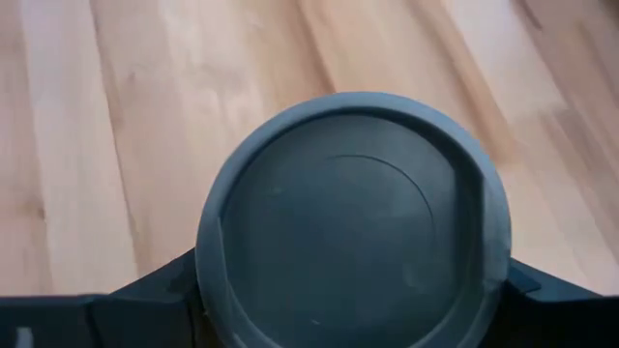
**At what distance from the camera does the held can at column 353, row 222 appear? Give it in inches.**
2.9 in.

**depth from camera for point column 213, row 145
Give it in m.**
That's 0.181 m.

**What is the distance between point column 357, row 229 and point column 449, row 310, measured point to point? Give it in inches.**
About 1.1 in.

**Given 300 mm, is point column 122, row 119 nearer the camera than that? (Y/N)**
Y

